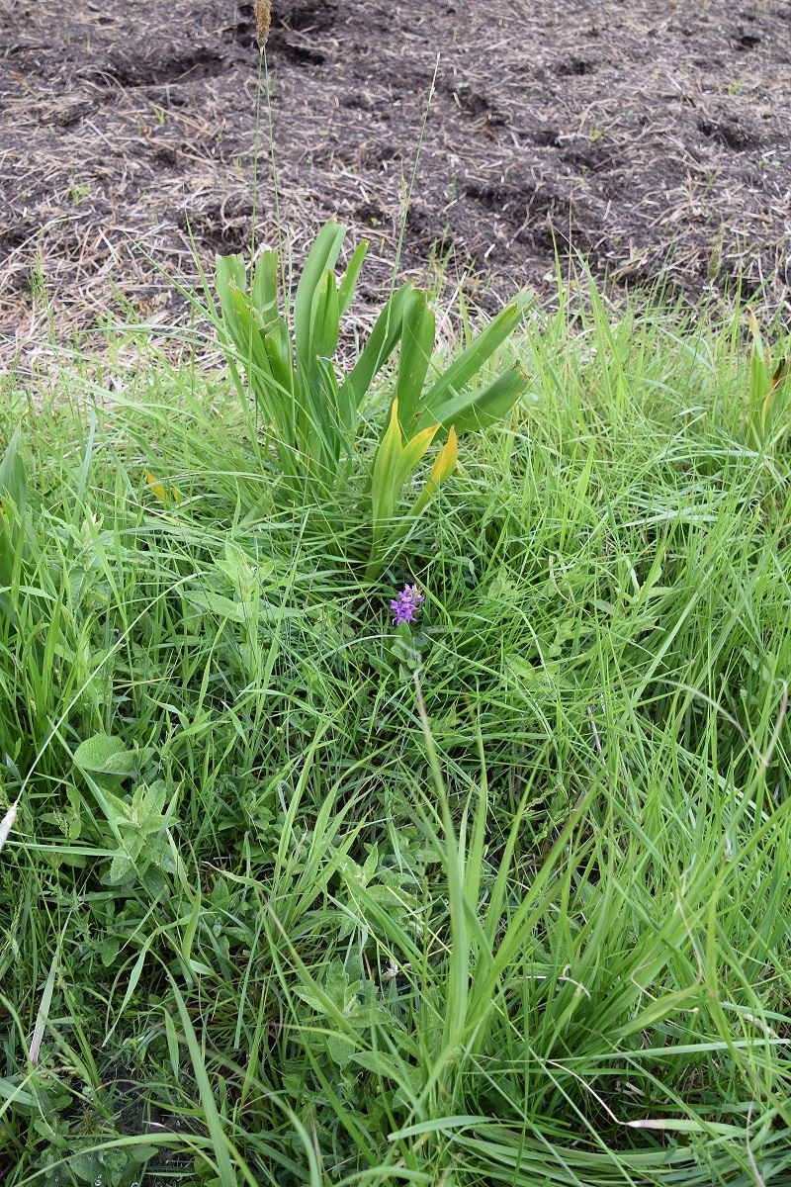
The clump of broad leaves: how wide?
1) 55.0 centimeters
2) 33.7 centimeters
3) 20.6 centimeters
=> 2
